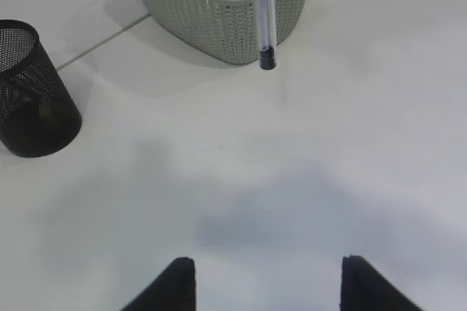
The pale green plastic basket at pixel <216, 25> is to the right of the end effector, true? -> no
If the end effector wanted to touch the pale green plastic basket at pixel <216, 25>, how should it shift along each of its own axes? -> 2.1 in to the left / 2.8 in up / 14.5 in forward
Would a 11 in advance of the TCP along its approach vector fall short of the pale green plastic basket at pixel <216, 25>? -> yes
